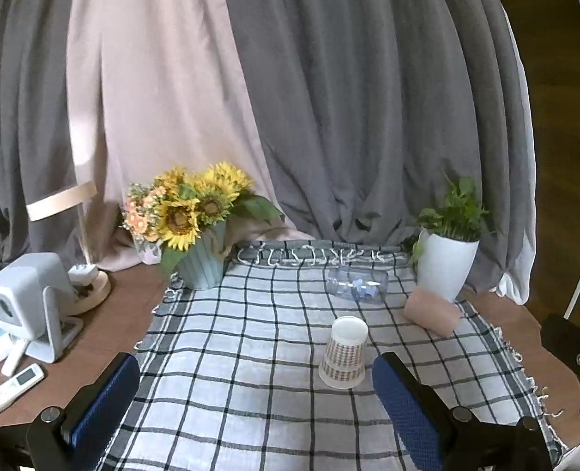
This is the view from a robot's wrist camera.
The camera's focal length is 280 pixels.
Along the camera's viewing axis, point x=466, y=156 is 558 mm out.
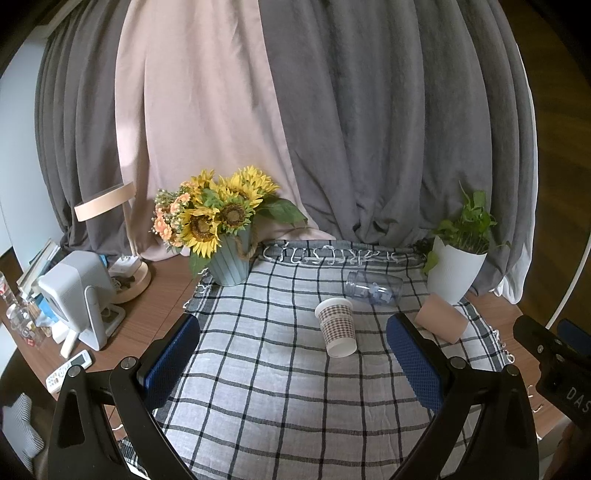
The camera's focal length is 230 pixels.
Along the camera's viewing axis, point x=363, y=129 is 449 mm out.
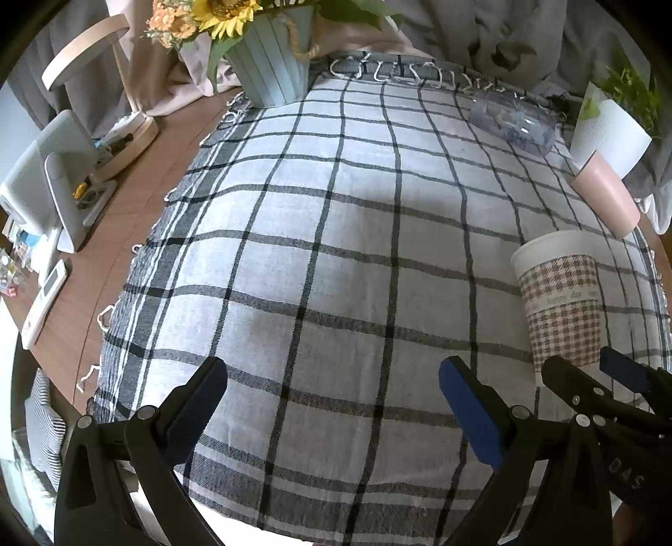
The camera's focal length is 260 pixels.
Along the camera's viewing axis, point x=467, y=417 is 75 mm out.
